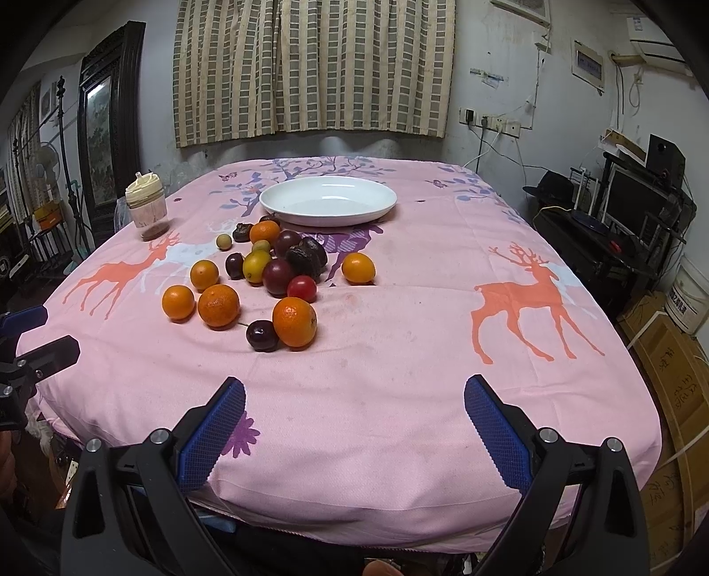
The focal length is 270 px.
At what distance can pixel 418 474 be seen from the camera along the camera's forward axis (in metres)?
0.142

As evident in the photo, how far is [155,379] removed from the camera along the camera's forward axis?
0.183 meters

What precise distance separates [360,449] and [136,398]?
18.8 cm

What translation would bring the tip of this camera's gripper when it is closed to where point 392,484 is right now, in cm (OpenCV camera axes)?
(2.1, 7.5, 0.9)

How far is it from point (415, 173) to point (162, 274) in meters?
0.715

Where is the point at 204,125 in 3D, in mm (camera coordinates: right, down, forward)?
(-785, -912, 1025)

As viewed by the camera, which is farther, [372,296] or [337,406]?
[372,296]

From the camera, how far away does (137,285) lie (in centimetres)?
30.5

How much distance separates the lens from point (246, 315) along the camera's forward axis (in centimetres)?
26.6

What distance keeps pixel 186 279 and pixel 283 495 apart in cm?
30.0

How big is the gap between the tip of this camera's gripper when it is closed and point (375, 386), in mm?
77

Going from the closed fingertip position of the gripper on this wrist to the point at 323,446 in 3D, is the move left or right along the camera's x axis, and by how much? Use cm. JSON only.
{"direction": "left", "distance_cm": 2.2}

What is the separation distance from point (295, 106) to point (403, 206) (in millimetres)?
882

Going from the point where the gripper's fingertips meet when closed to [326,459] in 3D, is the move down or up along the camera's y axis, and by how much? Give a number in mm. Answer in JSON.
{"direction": "down", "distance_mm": 61}

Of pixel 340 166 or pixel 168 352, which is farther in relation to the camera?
pixel 340 166

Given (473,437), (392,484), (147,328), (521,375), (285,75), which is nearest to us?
(392,484)

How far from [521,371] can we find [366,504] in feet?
0.579

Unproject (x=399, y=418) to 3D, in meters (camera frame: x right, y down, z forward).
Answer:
(0.030, 0.080, 0.175)

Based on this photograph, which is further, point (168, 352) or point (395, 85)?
point (395, 85)

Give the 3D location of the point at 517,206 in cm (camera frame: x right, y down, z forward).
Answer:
(90.2, -53.6, 127.1)

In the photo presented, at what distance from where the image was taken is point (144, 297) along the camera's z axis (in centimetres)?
28.4

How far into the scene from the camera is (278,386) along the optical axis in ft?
0.630

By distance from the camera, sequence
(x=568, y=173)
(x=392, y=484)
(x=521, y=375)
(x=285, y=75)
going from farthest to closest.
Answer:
1. (x=568, y=173)
2. (x=285, y=75)
3. (x=521, y=375)
4. (x=392, y=484)

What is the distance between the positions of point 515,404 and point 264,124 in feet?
4.240

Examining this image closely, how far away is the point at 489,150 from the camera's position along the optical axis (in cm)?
111.9

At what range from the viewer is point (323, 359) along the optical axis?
0.722 ft

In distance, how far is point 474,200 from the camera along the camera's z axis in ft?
1.851
